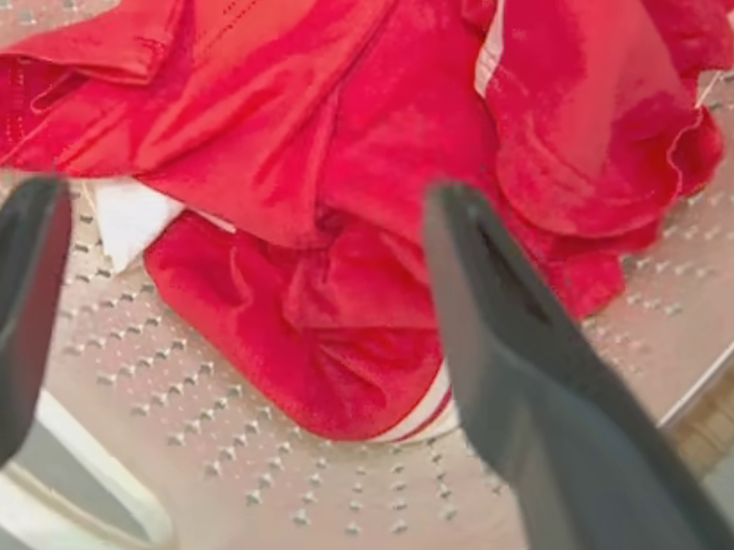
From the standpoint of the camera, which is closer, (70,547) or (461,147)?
(70,547)

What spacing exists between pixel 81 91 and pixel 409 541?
16.9cm

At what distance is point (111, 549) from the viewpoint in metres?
0.184

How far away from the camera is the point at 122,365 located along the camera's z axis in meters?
0.262

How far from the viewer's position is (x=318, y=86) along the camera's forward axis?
27.5cm

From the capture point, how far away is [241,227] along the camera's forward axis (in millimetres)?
277

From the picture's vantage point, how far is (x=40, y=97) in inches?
10.82

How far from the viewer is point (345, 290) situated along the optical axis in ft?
0.904

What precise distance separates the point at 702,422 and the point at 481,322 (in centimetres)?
11.8

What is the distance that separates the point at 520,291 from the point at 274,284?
0.689 feet

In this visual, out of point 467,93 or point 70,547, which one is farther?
point 467,93

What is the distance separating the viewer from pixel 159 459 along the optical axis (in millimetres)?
230

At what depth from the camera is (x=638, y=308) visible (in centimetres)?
26.3

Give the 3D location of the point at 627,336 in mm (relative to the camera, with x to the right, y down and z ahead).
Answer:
(69, 15, 252)

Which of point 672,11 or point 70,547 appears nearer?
point 70,547

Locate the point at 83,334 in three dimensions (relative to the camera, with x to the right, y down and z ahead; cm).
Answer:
(-8.5, 1.8, 25.7)

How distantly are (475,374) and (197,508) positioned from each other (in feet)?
0.487

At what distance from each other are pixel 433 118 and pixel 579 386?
21.0 cm

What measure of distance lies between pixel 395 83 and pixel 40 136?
0.394ft

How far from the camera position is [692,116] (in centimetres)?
28.1

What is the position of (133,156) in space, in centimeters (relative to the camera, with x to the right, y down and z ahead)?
(-7.9, -4.0, 28.7)
